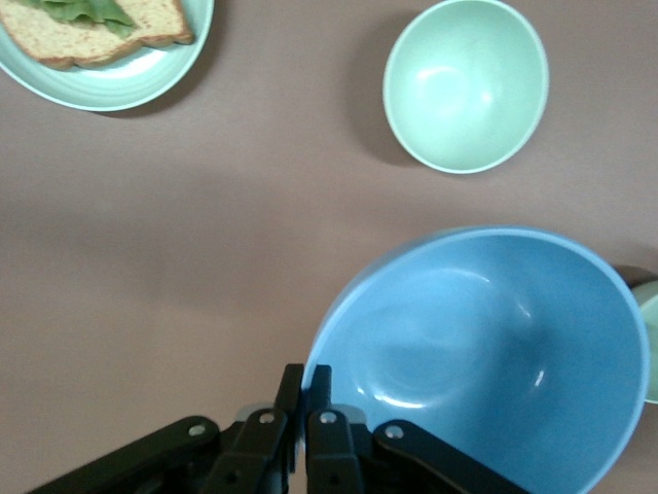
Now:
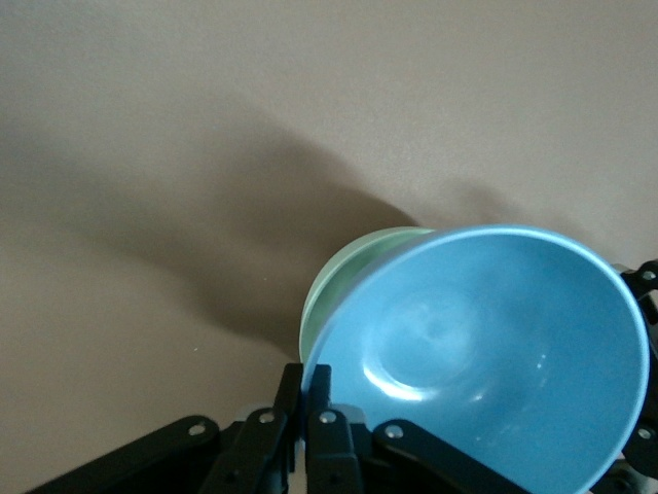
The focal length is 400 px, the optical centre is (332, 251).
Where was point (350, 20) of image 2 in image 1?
[584, 173]
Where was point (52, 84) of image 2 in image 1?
hidden
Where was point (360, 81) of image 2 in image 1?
[595, 202]
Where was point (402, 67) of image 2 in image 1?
[619, 185]
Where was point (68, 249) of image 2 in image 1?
hidden
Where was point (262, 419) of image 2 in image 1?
on the gripper
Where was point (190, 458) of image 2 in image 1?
on the gripper
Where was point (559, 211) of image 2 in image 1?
out of view
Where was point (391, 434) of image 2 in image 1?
on the gripper
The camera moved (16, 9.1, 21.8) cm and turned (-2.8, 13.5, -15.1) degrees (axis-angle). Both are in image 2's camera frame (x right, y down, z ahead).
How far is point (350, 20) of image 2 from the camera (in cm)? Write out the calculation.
Same point in image 1: (584, 173)
Lens distortion: small
With the camera's turn undone = (584, 173) rotated by (2.8, -13.5, 15.1) degrees = (482, 212)
Parallax in y = 212 - 20 = 192 px
Pixels from centre = 212 - 251 = -39 px
Depth = (focal length * move down - pixels from centre * move ahead) / parallax = (400 * 9.1 - (-39) * 21.8) / 192 = (3640 - (-850.2)) / 192 = 4490.2 / 192 = 23.4 cm
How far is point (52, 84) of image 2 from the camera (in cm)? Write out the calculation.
Same point in image 1: hidden, so can't triangulate
Depth by eye ≈ 20.9 cm
